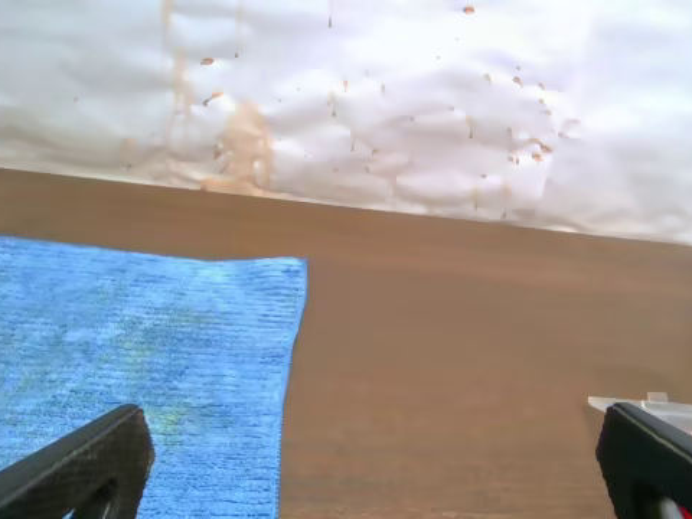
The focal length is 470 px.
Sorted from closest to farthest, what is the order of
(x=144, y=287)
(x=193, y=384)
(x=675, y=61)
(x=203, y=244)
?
(x=193, y=384) < (x=144, y=287) < (x=203, y=244) < (x=675, y=61)

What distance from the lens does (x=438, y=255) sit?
0.531 m

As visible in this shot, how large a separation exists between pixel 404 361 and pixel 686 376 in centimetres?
25.0

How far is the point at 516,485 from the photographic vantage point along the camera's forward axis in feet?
0.935

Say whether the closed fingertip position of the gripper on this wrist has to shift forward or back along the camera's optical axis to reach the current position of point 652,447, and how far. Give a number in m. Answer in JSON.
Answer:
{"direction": "back", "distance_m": 0.023}

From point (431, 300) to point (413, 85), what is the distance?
268 millimetres

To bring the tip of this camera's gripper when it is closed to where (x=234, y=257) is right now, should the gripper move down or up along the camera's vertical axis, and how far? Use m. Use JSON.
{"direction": "up", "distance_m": 0.038}

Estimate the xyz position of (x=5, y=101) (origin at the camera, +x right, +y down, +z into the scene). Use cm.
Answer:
(-41.0, -19.0, 57.7)

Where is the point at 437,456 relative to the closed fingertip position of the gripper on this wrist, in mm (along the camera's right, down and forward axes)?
(55, 91, 203)

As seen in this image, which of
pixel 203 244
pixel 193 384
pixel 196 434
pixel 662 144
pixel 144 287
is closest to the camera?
pixel 196 434

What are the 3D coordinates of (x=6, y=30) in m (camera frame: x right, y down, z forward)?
(-0.382, -0.258, 0.541)

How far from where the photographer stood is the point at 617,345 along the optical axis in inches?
16.52

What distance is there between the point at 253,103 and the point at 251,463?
1.405 feet

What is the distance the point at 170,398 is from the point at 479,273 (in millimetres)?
334

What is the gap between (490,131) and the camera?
22.74 inches

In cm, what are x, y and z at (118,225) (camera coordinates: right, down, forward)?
(-24.3, -3.6, 51.1)

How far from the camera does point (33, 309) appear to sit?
0.376 m

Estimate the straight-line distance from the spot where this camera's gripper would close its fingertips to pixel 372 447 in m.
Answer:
0.221

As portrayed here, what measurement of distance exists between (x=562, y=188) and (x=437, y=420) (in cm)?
41.7

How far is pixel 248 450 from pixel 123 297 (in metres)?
0.191

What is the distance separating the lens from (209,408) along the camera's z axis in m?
0.311

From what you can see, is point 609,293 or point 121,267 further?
point 609,293

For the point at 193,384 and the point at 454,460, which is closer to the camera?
the point at 454,460

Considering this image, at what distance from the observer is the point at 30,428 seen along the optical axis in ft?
0.930

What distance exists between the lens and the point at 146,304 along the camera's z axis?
396 millimetres

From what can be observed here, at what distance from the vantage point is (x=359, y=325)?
0.407m

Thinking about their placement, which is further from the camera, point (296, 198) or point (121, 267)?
point (296, 198)
